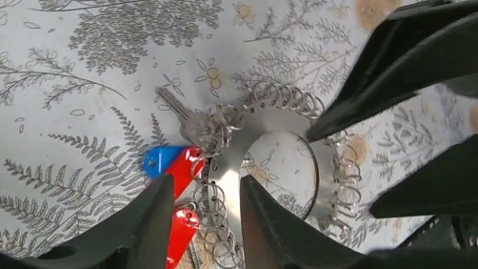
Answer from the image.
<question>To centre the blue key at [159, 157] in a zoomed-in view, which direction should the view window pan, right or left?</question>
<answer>left</answer>
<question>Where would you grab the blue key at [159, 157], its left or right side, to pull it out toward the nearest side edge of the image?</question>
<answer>left</answer>
